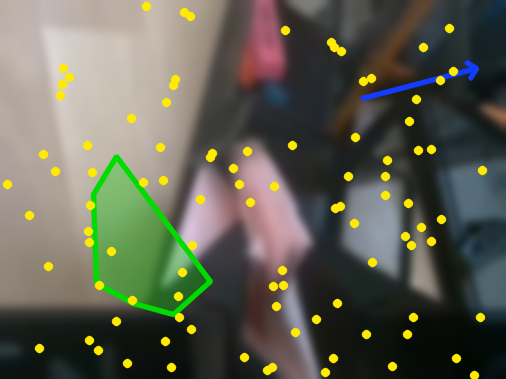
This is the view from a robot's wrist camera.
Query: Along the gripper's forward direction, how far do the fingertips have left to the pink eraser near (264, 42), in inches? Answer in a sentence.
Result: Looking down the gripper's axis, the fingertips are behind the pink eraser near (264, 42) by 4.0 in.
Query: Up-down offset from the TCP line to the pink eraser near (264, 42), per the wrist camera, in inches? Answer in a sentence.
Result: According to the wrist camera, the pink eraser near (264, 42) sits relative to the claw's center line at 2.5 in up.
